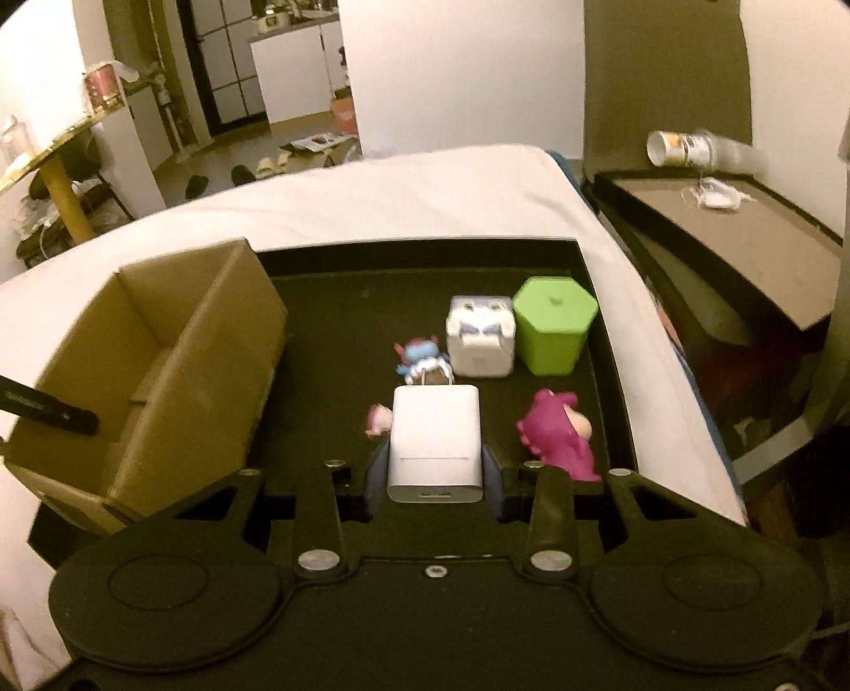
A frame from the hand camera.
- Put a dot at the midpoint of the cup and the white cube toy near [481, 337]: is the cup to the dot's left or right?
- Right.
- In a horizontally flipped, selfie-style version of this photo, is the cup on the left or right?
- Left.
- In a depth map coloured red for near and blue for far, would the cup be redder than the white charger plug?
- No.
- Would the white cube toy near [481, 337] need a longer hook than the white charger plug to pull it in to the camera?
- Yes.
